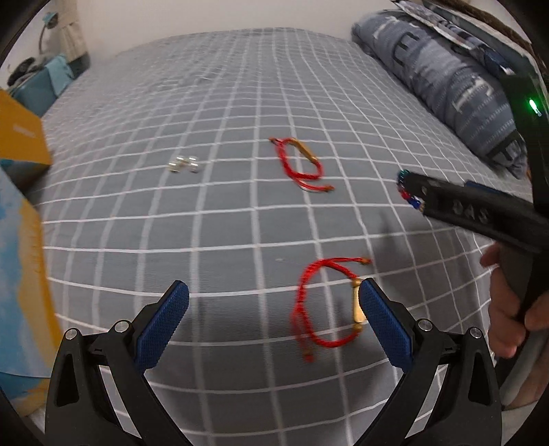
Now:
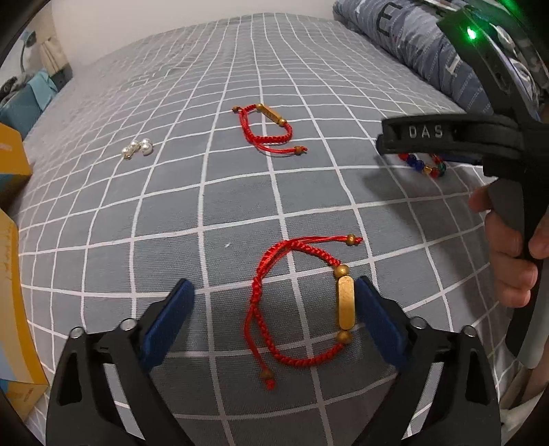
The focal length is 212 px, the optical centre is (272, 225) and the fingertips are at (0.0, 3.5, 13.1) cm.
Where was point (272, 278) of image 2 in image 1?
[312, 284]
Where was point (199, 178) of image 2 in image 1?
[250, 203]
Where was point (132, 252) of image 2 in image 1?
[196, 260]
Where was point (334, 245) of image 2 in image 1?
[353, 264]
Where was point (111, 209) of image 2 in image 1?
[167, 219]
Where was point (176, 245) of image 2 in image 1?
[236, 256]
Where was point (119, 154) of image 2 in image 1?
[164, 165]
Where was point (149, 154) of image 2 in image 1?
[198, 172]
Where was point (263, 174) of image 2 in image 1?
[302, 206]
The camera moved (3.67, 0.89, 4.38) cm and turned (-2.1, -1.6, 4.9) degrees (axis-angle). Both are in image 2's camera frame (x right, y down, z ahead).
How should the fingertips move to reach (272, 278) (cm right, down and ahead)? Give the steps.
Match in image 1: (312, 284)
Lens distortion: small
With the camera's turn undone = (312, 284) rotated by (2.1, 1.6, -4.9) degrees = (322, 272)
Disparity in x = 322 - 272 = 50 px
Pixels from centre = 322 - 272 = 50 px
Depth = (focal length * move right - pixels from centre * move ahead) / disparity = (212 * 3.67 - 50 * 4.38) / 50 = (778.04 - 219) / 50 = 559.04 / 50 = 11.2 cm
Right of the camera = (x - centre x) * depth / focal length = (272 - 272) * 11.2 / 212 = 0.0 cm
Down from the camera = (y - centre y) * depth / focal length = (278 - 225) * 11.2 / 212 = 2.8 cm
Offset = (right, down, depth) - fingertips = (0.0, 2.8, 11.2) - (0.0, 3.5, 13.1) = (0.0, -0.7, -1.9) cm
Between the fingers? maybe
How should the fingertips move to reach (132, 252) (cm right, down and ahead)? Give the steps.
Match in image 1: (196, 260)
Lens distortion: too large to triangulate
Estimated depth ≈ 11.4 cm
Right of the camera ≈ -9.0 cm
Down from the camera ≈ 1.8 cm
Offset = (right, down, depth) - fingertips = (-9.0, 1.8, 11.4) - (0.0, 3.5, 13.1) = (-9.0, -1.7, -1.7) cm
Between the fingers? no
